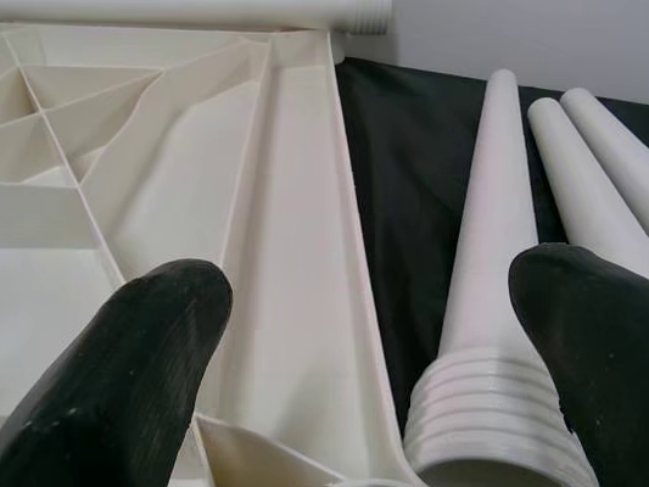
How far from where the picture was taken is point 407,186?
0.964ft

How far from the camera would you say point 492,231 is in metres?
0.21

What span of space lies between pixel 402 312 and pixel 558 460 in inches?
3.68

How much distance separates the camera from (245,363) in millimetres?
165

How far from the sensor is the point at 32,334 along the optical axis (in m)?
0.17

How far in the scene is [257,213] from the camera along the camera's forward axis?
24.0 centimetres

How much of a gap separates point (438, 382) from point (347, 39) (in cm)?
38.0

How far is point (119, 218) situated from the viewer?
23.1cm

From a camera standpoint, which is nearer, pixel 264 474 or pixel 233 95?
pixel 264 474

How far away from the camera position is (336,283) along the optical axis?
0.667 ft

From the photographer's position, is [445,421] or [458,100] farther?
[458,100]

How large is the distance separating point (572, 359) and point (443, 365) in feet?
0.21

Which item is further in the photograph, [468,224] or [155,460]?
[468,224]

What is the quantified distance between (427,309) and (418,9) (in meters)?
0.30

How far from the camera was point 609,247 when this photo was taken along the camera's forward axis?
20.2cm

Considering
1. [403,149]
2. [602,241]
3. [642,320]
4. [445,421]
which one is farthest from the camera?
[403,149]

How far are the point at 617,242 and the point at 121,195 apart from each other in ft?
0.76

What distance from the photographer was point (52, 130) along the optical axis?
0.30 m

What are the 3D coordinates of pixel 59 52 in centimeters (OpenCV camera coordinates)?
(-21.8, -15.7, 39.8)

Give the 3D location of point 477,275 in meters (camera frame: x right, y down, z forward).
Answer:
(0.056, 0.012, 0.179)

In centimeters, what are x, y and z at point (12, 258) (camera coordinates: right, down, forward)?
(-13.0, 0.6, 20.6)

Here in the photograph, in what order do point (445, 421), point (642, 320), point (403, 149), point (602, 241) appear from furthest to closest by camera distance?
point (403, 149) > point (602, 241) > point (445, 421) > point (642, 320)

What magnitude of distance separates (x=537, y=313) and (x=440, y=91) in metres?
0.36
